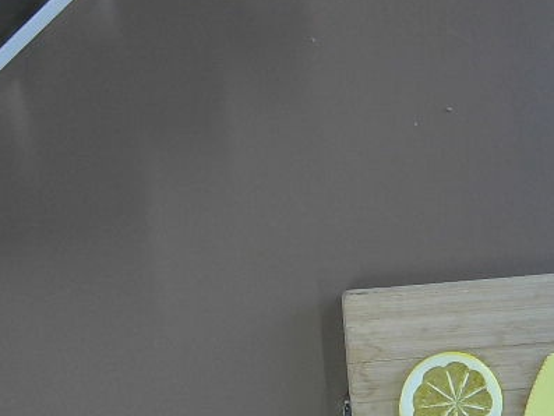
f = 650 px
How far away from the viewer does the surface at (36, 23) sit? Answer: Depth: 40.2 cm.
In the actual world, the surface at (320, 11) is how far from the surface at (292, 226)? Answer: Somewhere around 13.2 cm.
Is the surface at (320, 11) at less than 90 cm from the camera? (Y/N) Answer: Y.
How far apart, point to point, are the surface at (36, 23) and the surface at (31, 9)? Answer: Close to 0.9 cm.
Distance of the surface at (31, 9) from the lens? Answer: Depth: 40.3 cm.
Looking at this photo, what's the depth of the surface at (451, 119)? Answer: 39.0 cm from the camera.
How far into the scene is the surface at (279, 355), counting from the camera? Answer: 38.0 cm from the camera.
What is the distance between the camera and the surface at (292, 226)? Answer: 38.7 cm from the camera.
